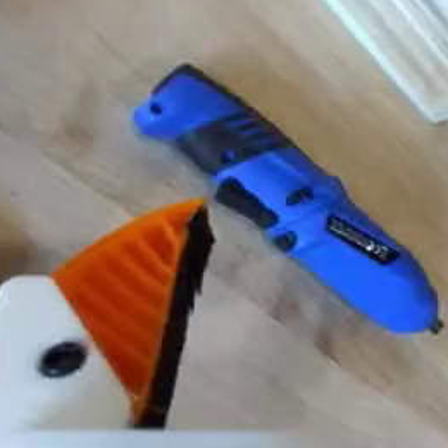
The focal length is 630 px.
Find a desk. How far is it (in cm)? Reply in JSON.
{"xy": [23, 126], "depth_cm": 31.7}
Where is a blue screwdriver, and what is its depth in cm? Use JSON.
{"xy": [283, 223], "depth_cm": 34.3}
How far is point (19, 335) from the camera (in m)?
0.121
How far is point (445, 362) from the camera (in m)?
0.438
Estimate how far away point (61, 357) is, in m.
0.120
